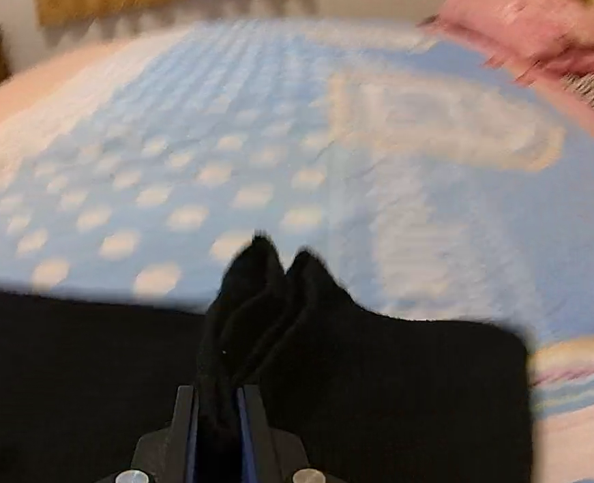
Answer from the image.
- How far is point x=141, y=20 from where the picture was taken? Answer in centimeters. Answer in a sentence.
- The depth at point x=141, y=20 is 205.6 centimeters.
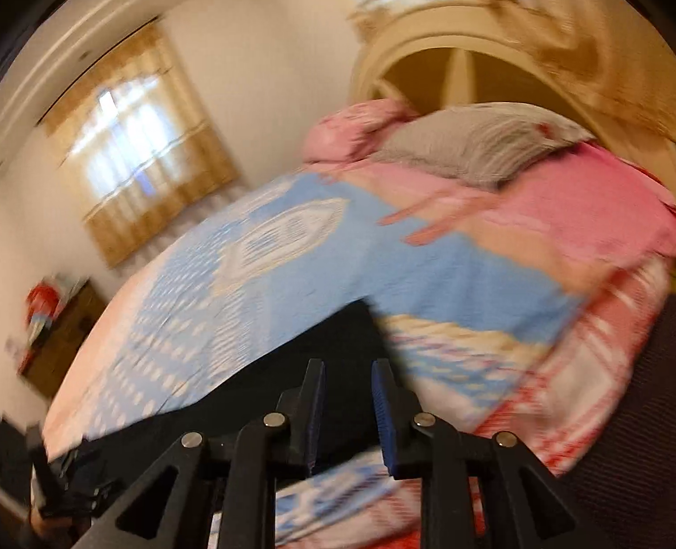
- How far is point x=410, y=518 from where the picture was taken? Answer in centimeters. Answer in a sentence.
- The depth at point x=410, y=518 is 9.5 centimeters.
